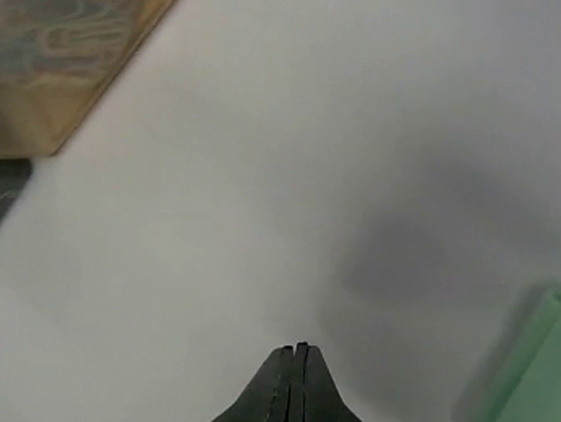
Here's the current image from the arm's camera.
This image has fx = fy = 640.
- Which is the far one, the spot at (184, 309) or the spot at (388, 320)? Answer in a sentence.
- The more distant is the spot at (184, 309).
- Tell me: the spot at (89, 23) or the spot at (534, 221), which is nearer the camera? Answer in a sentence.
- The spot at (534, 221) is closer.
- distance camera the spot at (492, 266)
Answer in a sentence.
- I'd say 137 mm.
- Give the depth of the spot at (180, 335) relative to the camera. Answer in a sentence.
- That's 187 mm.
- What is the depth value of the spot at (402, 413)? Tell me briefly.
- 151 mm.
